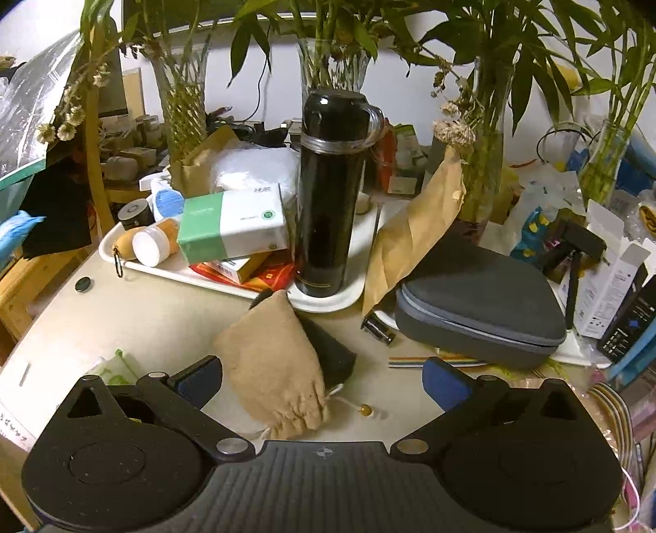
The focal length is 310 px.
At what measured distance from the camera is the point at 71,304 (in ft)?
1.133

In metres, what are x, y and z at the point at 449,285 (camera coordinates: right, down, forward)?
(0.132, 0.000, 0.306)

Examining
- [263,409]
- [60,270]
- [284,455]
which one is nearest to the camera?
[284,455]

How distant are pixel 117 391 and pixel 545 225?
0.506m

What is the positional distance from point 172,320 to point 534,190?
1.876 feet

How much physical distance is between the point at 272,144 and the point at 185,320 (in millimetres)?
515

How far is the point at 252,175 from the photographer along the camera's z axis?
0.433 meters

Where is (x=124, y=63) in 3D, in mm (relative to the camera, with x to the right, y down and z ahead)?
(-835, -927, 821)

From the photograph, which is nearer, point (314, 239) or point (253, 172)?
point (314, 239)

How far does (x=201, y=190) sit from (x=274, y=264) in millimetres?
188

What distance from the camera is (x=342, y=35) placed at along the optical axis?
10.43 inches

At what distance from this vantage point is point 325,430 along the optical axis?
0.273 m

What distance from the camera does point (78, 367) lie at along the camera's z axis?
280 millimetres

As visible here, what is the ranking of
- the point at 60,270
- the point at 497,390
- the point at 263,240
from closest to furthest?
the point at 497,390 < the point at 263,240 < the point at 60,270

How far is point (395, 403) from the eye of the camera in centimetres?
29.6

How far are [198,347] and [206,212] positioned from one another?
0.543 ft

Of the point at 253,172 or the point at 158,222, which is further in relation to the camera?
the point at 253,172

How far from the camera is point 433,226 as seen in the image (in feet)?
0.926

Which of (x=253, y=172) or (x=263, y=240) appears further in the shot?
(x=253, y=172)

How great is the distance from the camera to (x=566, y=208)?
34.4cm

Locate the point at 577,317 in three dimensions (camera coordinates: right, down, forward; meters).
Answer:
(0.381, 0.048, 0.347)

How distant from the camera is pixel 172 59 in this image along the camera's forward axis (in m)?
0.336

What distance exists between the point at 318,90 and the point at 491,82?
10.03 inches
